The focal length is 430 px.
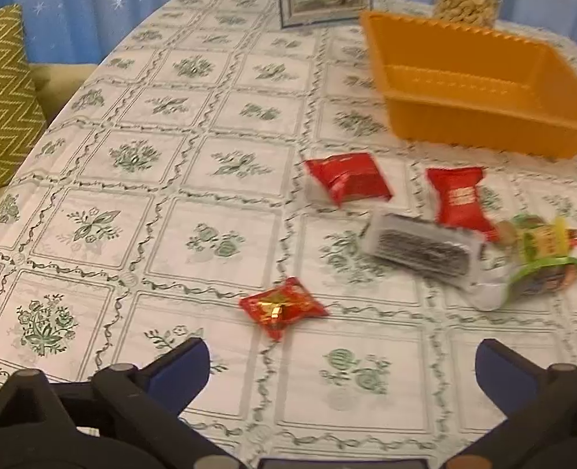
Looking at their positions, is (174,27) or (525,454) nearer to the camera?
(525,454)

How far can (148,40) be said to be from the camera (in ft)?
1.77

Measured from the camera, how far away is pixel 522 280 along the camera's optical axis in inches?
9.72

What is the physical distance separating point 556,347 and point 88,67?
3.409 feet

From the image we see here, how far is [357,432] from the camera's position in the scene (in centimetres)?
21.2

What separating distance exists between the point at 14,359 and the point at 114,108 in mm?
287

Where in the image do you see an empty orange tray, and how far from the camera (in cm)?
(494, 89), 48.7 cm

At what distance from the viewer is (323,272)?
11.34 inches

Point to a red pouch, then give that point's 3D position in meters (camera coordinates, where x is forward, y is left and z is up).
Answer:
(349, 179), at (0.312, -0.044, 0.040)

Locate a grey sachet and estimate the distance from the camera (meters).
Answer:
(421,251), 0.277 meters

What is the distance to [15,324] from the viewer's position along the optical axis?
0.25 metres

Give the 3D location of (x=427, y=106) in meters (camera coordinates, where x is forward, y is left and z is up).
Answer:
(0.353, -0.120, 0.114)

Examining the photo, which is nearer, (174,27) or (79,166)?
(79,166)

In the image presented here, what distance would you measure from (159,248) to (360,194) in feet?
0.53

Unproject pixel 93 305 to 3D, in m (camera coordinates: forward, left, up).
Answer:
(0.261, 0.129, -0.046)

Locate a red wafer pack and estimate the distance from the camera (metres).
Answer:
(459,202), 0.306 metres

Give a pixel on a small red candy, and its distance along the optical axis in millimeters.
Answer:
[283,315], 247 millimeters

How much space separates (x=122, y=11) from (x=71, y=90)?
224 mm

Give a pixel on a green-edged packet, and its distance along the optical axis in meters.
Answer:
(543,272), 0.257 meters

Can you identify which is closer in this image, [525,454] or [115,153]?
[525,454]

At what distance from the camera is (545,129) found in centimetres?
35.8

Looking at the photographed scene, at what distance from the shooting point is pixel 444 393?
227mm

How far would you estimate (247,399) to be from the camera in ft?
0.74
